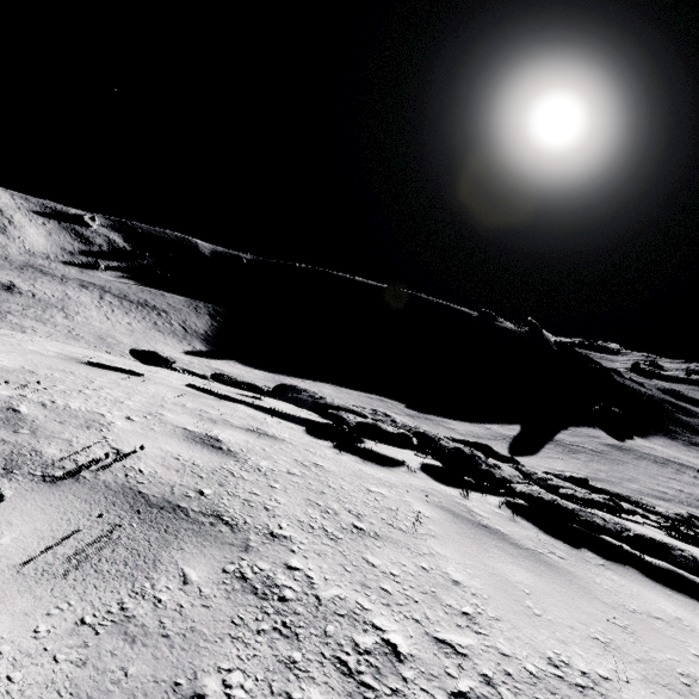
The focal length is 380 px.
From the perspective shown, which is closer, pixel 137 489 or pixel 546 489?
pixel 137 489

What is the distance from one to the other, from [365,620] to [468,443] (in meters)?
9.15

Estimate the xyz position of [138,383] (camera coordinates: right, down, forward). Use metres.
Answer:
(-2.81, 0.46, 5.13)

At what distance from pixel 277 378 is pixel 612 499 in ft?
174

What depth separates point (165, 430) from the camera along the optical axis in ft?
9.91

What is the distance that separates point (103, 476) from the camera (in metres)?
2.06

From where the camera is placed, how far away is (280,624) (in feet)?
4.80

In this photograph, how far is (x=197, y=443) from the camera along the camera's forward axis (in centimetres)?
297

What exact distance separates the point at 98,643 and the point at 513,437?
190 ft

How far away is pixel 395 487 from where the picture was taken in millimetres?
3591

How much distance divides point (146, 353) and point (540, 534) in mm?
6029

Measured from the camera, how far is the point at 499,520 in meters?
3.65

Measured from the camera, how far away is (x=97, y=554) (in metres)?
1.52

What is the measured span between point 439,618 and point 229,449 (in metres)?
1.94

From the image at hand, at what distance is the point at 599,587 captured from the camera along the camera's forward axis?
9.15 ft

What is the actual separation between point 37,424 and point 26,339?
608 centimetres

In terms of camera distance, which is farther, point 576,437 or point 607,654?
point 576,437

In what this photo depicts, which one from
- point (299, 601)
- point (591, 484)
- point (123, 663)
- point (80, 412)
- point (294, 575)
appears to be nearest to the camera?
point (123, 663)

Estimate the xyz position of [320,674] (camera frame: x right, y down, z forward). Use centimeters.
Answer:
(-10, 110, 131)

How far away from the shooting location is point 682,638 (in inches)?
94.2

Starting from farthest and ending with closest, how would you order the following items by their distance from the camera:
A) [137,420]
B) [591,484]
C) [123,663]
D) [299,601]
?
[591,484]
[137,420]
[299,601]
[123,663]

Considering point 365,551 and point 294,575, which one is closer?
point 294,575

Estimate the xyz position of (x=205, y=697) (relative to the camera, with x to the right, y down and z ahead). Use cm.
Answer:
(-41, 100, 112)
